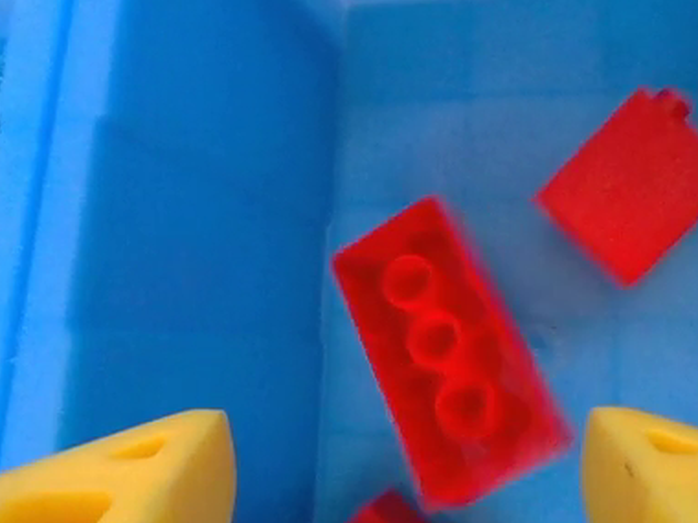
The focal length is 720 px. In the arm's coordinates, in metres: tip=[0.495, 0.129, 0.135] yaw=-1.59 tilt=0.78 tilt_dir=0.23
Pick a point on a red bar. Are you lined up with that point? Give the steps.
Red bar: pixel (449, 347)
Where the gripper would land if it went straight down: (473, 425)
Gap right in the picture ≈ -0.005 m
Gap up in the picture ≈ 0.016 m
Picture right, in the arm's axes = (cos(yaw), sin(yaw)) = (cos(-1.59), sin(-1.59)) = (-0.019, -1.000)
Picture up, in the arm's axes = (-sin(yaw), cos(yaw)) = (1.000, -0.019)
Move = gap right · picture right + gap up · picture up = -0.005 · (-0.019, -1.000) + 0.016 · (1.000, -0.019) = (0.016, 0.005) m
New position = tip + move = (0.495, 0.129) + (0.016, 0.005) = (0.511, 0.134) m
Distance to move = √(0.016² + 0.005²) = 0.017 m
Lined up (within 0.02 m)? 0.017 < 0.02, so yes
